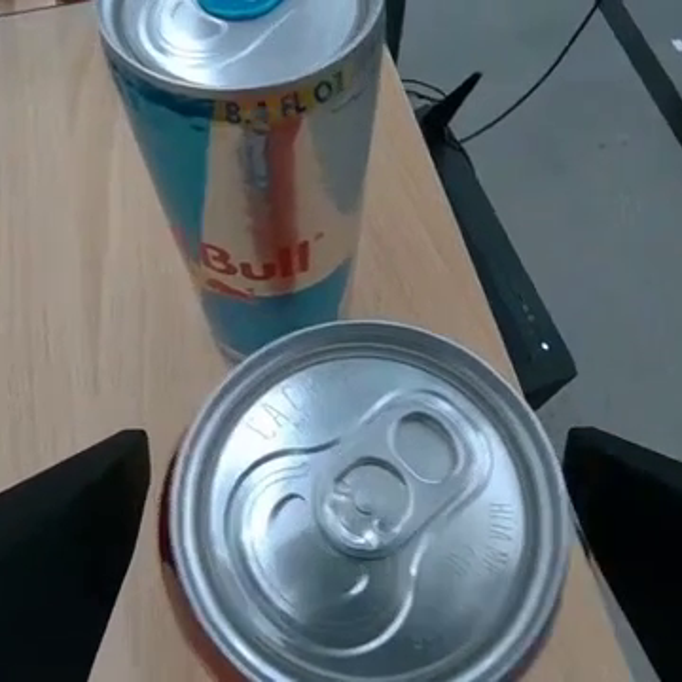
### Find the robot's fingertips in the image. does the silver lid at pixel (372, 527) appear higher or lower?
In the image, the silver lid at pixel (372, 527) appears lower than the robot's fingertips.

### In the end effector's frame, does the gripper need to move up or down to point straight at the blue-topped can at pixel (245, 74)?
The gripper should go up.

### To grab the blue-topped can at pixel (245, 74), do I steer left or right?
Hmm, left.

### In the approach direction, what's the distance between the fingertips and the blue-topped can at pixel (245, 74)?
Something like 1.3 centimetres.

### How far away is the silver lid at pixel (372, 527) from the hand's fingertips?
2.5 centimetres, roughly.

